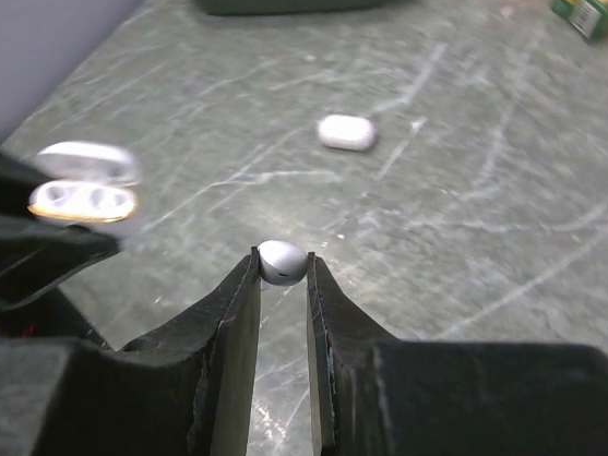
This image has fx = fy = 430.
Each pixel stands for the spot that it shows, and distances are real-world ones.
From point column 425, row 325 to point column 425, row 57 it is 0.33 meters.
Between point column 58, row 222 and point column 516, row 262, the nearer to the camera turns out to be point column 58, row 222.
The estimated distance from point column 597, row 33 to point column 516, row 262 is 0.29 meters.
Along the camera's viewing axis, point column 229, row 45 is 0.61 meters out.
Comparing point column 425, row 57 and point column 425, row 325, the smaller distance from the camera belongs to point column 425, row 325.
